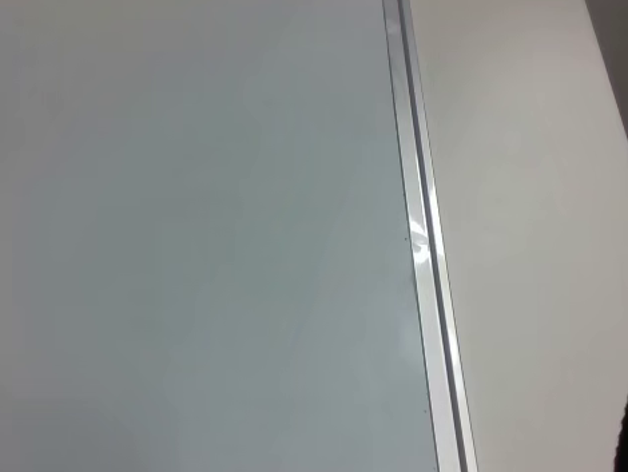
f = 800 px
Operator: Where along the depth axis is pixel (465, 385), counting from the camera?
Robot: 39.3 centimetres
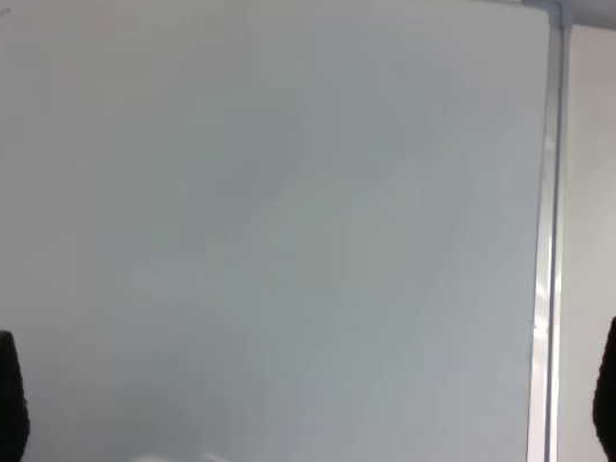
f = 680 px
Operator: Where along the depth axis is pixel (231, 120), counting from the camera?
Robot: 57.1 centimetres
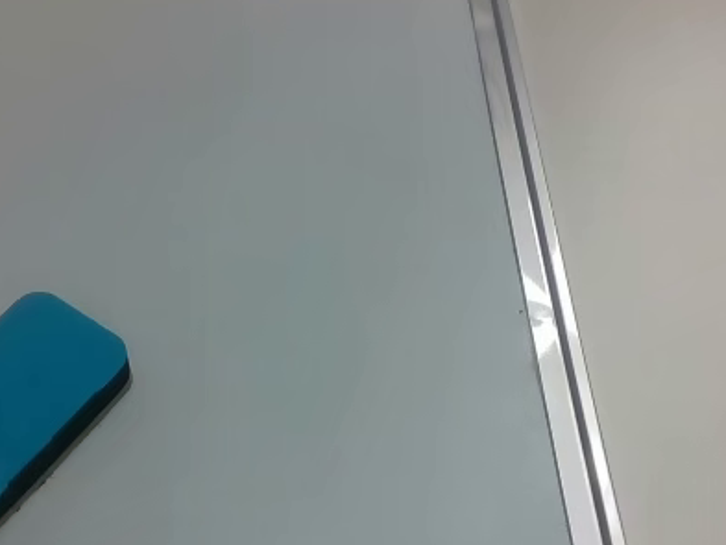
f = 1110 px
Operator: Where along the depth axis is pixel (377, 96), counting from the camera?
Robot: 50.6 centimetres
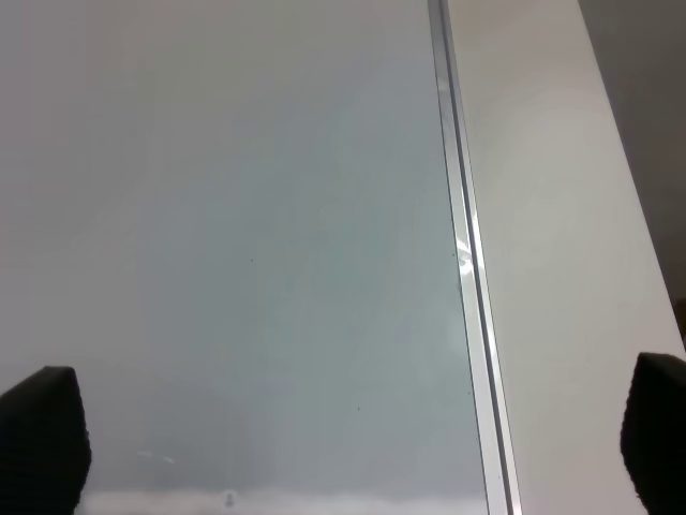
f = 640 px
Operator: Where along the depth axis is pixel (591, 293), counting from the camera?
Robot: 42.4 centimetres
